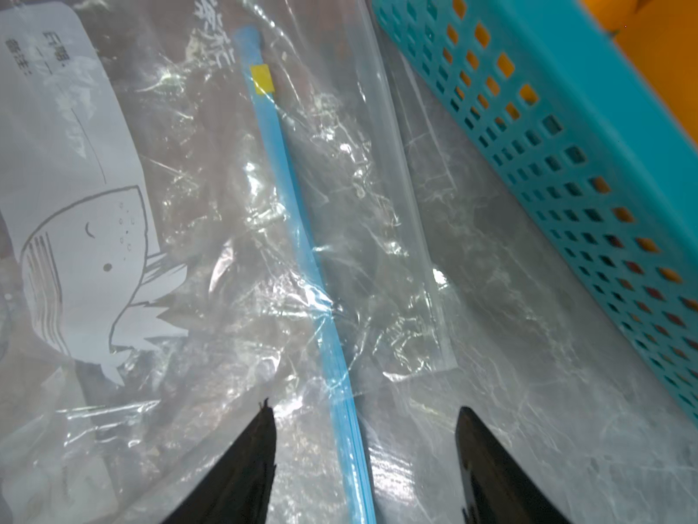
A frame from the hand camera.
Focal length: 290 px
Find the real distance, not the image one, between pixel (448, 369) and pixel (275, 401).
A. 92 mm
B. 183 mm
A
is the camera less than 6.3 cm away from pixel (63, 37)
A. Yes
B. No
B
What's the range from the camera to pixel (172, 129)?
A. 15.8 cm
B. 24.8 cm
A
